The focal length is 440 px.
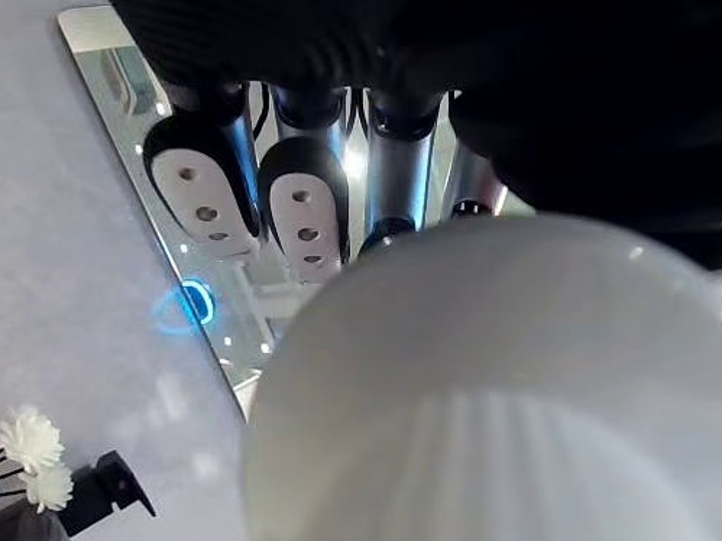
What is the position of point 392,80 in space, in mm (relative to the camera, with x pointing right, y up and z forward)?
(5, 28, 67)

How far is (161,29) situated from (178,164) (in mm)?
28

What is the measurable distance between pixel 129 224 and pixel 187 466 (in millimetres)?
241

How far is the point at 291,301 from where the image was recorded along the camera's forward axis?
509 mm

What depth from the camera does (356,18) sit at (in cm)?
6.0

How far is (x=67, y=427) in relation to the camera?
397 millimetres

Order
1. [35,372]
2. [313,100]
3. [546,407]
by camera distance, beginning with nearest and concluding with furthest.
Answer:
1. [546,407]
2. [313,100]
3. [35,372]

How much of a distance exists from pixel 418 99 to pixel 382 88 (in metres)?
0.02

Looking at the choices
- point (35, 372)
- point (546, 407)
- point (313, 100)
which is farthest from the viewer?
point (35, 372)

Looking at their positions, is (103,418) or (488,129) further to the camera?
(103,418)

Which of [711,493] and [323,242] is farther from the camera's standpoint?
[323,242]

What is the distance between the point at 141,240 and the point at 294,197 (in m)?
0.39

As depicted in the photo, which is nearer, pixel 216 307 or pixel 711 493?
pixel 711 493

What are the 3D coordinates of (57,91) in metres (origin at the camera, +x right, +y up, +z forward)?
(-0.250, 0.147, 0.403)

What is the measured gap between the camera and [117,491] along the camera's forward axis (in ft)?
1.13

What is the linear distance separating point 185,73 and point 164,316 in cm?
40.5

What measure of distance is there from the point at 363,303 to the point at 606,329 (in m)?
0.04

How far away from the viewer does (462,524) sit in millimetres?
42

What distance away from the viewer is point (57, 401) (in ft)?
1.29

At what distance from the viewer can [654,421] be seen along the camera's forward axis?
0.204ft

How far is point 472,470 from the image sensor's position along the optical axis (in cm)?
5.0

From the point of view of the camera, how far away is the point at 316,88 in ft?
0.25

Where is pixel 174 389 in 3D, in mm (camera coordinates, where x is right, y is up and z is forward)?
(-182, -118, 445)
